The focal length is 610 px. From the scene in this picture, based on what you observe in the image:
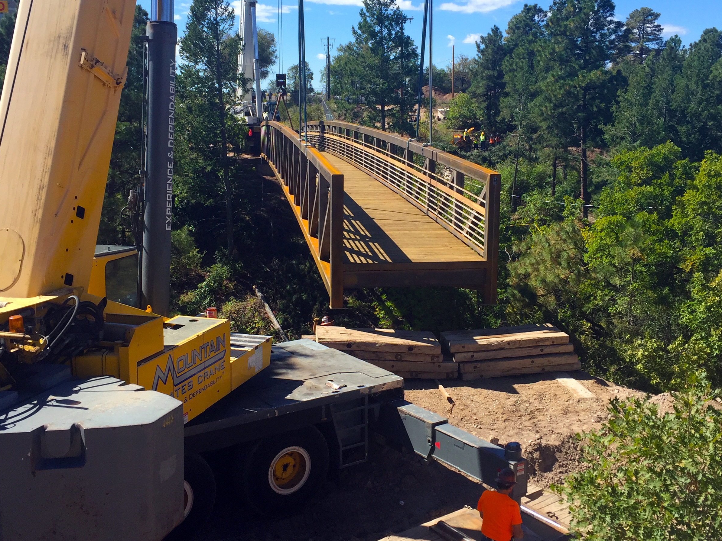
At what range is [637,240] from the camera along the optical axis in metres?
23.3

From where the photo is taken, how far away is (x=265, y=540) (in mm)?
6792

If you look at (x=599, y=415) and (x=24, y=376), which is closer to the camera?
(x=24, y=376)

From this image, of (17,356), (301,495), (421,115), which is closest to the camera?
(17,356)

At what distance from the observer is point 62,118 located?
5.00 meters

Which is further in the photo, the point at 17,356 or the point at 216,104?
the point at 216,104

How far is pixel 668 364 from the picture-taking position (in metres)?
16.8

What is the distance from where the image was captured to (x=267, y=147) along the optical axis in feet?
104

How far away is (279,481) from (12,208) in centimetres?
409

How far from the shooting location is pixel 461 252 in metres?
11.9

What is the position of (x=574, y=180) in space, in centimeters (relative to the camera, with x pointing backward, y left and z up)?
(-4658, -1614, 684)

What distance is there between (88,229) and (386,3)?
4635 cm

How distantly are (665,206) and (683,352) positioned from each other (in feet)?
63.7

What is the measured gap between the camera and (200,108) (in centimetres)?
3093

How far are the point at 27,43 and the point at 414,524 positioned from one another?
20.9 feet

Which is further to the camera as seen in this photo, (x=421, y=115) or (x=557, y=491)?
(x=421, y=115)

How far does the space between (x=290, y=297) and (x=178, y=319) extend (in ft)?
63.3

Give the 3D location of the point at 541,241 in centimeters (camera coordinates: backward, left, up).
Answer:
(-2059, -602, 97)

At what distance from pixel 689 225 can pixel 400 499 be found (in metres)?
26.8

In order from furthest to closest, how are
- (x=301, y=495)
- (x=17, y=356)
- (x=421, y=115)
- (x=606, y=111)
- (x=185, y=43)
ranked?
(x=421, y=115) → (x=606, y=111) → (x=185, y=43) → (x=301, y=495) → (x=17, y=356)

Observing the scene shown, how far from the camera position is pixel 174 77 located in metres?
7.14

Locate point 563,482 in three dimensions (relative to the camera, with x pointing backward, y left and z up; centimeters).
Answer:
(-839, -276, -289)

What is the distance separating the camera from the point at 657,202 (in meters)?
33.8
